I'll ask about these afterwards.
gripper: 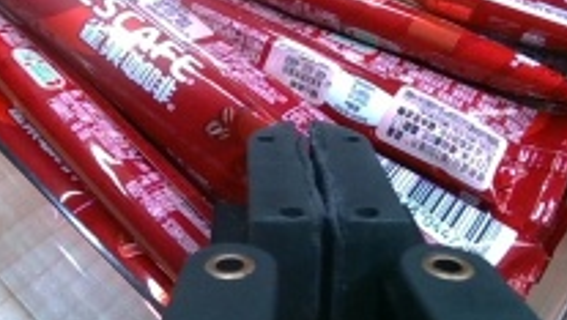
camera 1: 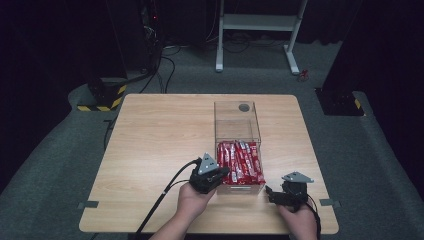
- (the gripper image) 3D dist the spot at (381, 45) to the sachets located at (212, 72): 41 millimeters
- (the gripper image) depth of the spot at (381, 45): 135 millimeters
